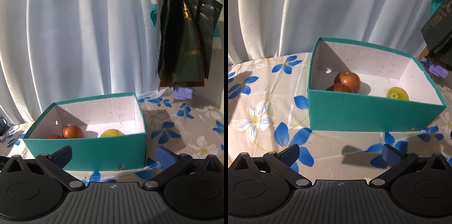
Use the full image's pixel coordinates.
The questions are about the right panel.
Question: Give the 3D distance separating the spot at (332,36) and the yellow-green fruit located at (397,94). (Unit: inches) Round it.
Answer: 13 in

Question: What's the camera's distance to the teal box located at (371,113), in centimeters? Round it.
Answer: 21 cm

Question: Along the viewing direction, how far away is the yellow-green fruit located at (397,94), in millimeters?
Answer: 276 mm

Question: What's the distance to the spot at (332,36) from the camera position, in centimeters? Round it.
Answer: 42 cm

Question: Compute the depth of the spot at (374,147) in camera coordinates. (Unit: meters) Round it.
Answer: 0.25 m

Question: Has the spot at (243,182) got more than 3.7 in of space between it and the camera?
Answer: No

